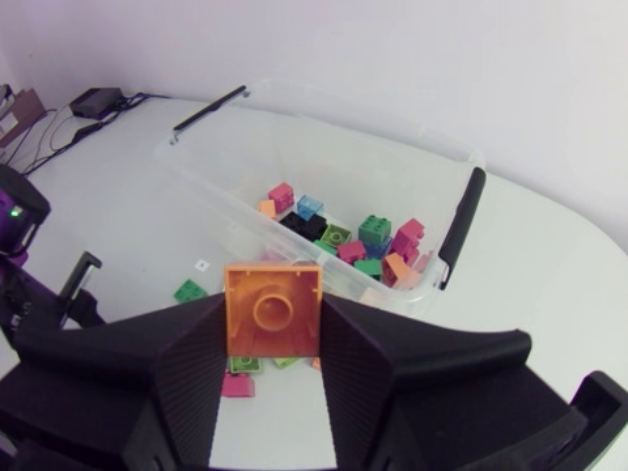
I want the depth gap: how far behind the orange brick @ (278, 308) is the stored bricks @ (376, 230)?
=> 0.26 m, approximately.
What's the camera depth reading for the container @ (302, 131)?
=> 0.36 m.
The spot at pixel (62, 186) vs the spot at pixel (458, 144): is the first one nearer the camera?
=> no
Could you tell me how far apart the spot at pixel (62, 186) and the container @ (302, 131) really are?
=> Best guess: 0.60 m.
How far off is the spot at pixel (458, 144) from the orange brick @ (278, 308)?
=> I get 0.24 m.
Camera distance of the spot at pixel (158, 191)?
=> Close to 0.48 m.
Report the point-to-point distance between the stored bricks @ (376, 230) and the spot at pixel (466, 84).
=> Approximately 0.30 m.
